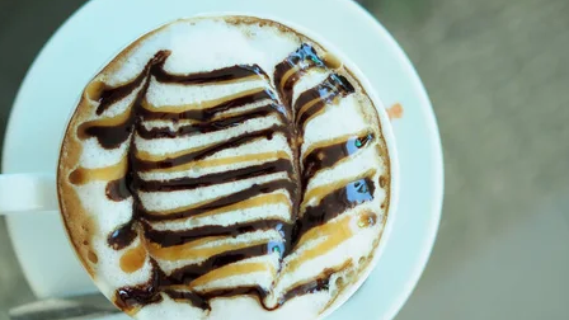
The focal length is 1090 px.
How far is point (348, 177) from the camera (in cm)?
32.7
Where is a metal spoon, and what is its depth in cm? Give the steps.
Location: (62, 310)
Edges: (8, 315), (113, 305)
Span in the image = √((113 − 8)² + (315 − 305)²) = 105 px
Actual span ≈ 3.6 cm
Distance = focal length × actual span / span in the image = 1090 × 3.6 / 105 = 37.4 cm
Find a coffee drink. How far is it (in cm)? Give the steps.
Location: (225, 179)
Edges: (73, 116), (377, 243)
Span in the image = √((377 − 73)² + (243 − 116)²) = 329 px
Actual span ≈ 10.0 cm
Distance = focal length × actual span / span in the image = 1090 × 10.0 / 329 = 33.1 cm
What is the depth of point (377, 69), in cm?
38.2
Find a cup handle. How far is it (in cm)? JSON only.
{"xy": [15, 193], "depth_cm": 33.7}
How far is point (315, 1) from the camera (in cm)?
38.4
